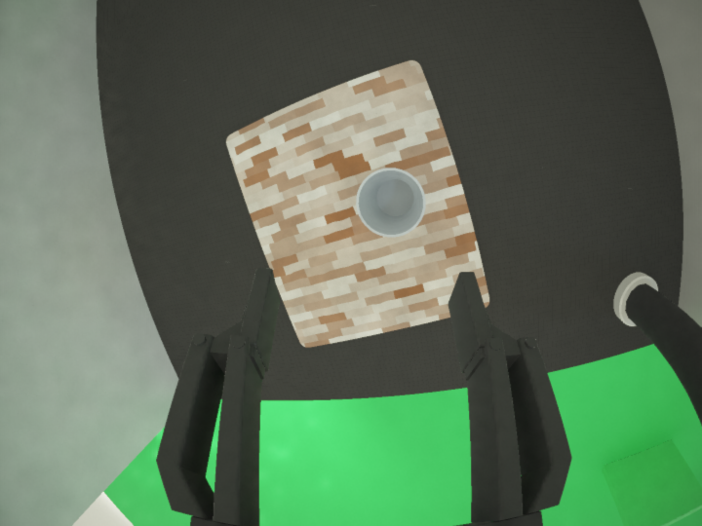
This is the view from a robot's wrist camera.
Which way must you shift to be aligned with the cup: left or right? Reply in plain English.
Confirmed: right.
Which way must you shift to be aligned with the surface at 506,319: left or right? Reply in plain English.
Confirmed: right.
Which way must you shift to be aligned with the surface at 524,215: left or right? Reply in plain English.
Confirmed: right.
Which way must you shift to be aligned with the surface at 327,140: left or right? Reply in plain English.
Confirmed: left.
How far is the cup in front of your fingers, counting only the gripper's forward direction? Roughly is fine. Reply in plain English.
29 centimeters along the approach axis.
How far must you still advance to be level with the surface at 327,140? Roughly is fine. Reply in plain English.
Close to 36 centimeters.
